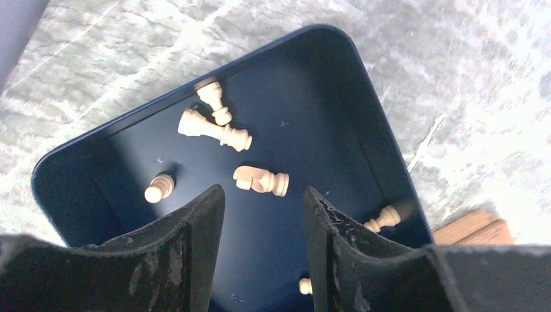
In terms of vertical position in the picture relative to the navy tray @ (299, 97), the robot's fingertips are further down.
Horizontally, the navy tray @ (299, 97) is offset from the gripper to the right.
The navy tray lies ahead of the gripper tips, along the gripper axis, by 82 mm.
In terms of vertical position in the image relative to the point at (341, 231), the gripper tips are further up.
